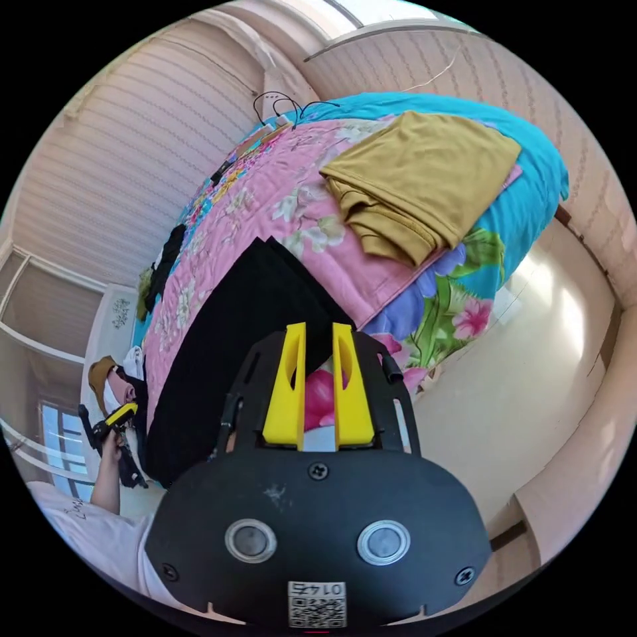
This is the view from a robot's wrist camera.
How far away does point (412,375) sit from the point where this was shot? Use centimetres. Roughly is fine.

44 cm.

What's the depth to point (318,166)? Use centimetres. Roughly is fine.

58 cm.

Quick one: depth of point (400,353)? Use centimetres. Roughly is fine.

41 cm.

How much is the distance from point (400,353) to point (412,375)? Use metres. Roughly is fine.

0.09 m.

